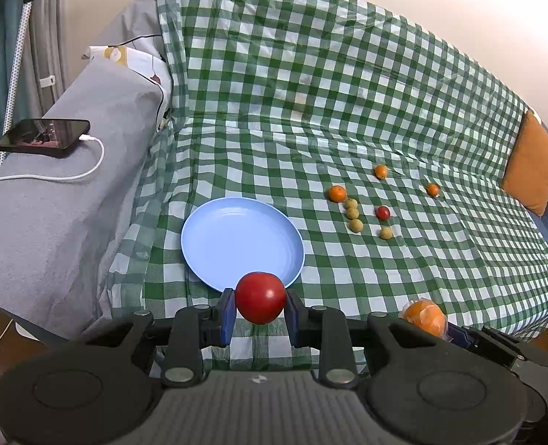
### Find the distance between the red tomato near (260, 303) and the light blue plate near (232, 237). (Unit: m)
~0.325m

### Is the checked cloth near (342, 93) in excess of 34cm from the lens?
yes

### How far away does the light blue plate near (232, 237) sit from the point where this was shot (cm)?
~45.4cm

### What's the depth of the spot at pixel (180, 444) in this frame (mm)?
~35mm

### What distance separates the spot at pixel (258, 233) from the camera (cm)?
~47.3cm

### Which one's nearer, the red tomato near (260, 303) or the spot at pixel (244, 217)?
the red tomato near (260, 303)

